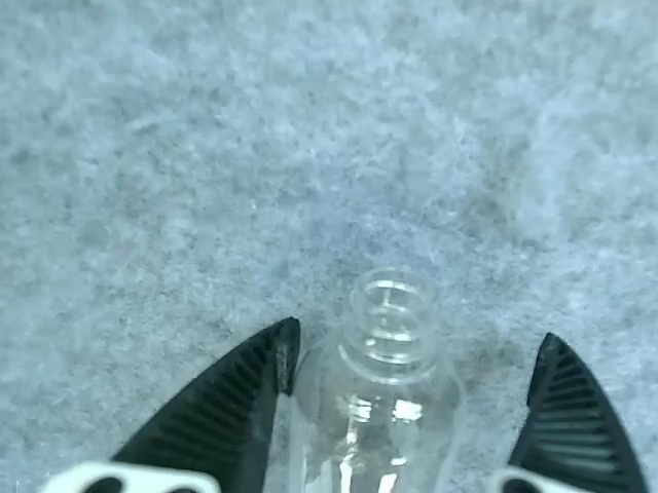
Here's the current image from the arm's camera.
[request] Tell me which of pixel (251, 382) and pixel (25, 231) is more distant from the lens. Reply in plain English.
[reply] The farther one is pixel (25, 231).
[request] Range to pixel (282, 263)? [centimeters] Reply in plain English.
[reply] Pixel (282, 263) sits about 11.9 cm away.
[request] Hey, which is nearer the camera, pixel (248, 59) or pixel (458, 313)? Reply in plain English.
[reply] pixel (248, 59)
